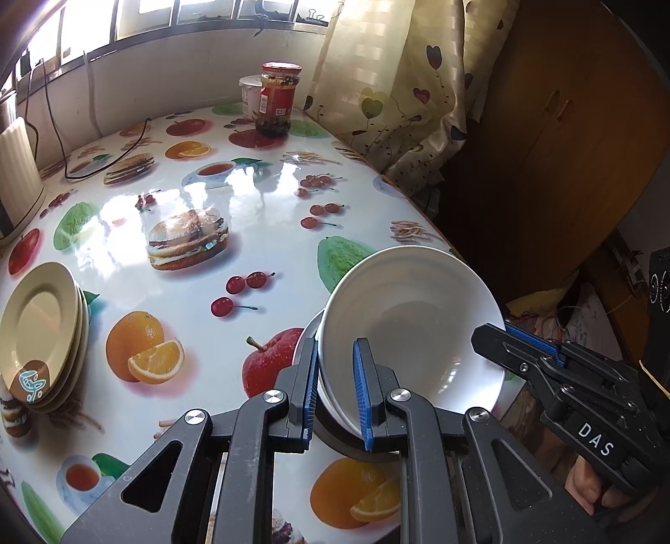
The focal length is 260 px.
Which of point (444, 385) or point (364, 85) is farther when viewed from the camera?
point (364, 85)

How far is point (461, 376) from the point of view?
0.14m

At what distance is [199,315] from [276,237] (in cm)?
11.7

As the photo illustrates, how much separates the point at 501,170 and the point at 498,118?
0.20m

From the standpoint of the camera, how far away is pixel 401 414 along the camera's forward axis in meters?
0.07

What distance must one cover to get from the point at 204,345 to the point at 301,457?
118 mm

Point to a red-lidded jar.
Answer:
[276, 101]

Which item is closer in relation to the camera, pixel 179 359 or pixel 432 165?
pixel 179 359

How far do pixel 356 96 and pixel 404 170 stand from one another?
21.2 centimetres

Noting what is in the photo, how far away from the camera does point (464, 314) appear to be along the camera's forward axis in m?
0.15

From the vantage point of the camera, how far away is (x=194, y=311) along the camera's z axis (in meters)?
0.20

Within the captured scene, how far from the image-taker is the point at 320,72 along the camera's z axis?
0.45m

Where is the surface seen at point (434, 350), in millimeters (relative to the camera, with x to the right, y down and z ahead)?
(66, 46, 154)

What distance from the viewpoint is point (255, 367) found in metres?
0.19

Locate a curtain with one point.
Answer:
[402,83]

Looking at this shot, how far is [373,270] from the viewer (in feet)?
0.46

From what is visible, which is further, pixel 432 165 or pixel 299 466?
pixel 432 165

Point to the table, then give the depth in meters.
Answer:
(260, 201), 0.297 meters

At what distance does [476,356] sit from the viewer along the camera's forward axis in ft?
0.46

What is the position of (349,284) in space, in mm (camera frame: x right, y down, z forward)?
(8, 2, 132)
